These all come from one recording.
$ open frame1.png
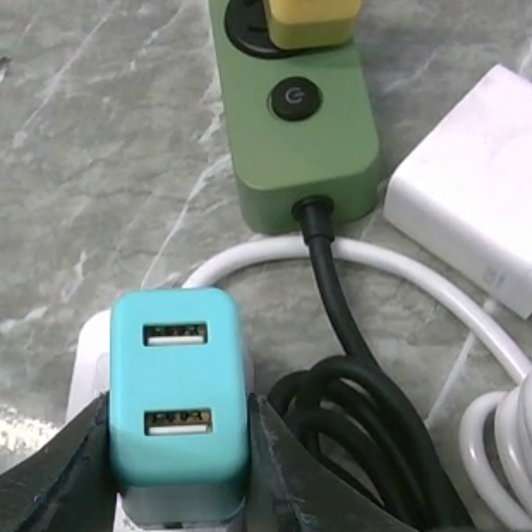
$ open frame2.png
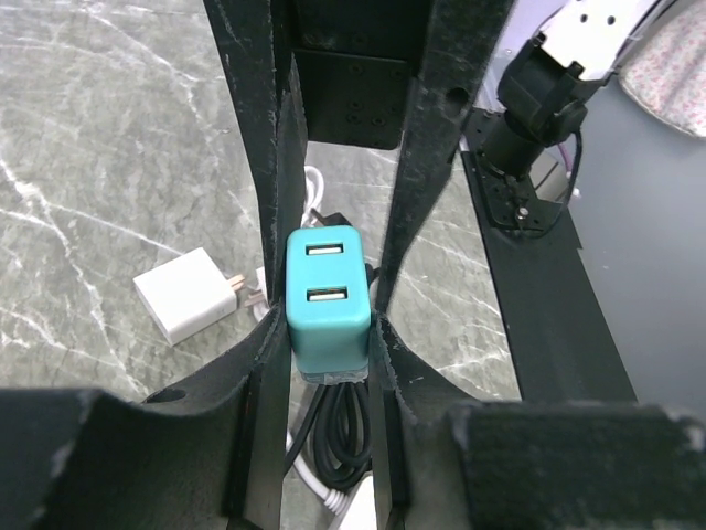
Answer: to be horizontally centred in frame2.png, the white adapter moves right.
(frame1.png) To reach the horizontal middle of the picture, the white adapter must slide left.
